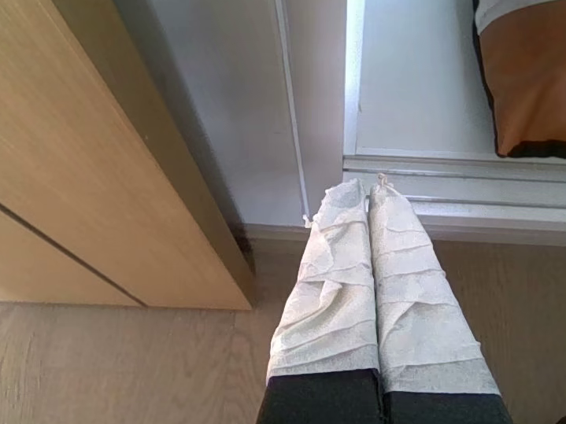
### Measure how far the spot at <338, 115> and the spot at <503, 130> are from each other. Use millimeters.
approx 272 mm

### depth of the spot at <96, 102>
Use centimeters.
Maybe 28.5 cm.

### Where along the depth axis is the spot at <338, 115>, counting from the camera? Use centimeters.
Around 48.2 cm.

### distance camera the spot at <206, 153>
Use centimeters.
That's 53.9 cm.

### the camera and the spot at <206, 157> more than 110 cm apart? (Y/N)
N.

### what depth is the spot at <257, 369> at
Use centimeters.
Roughly 70.0 cm from the viewpoint.

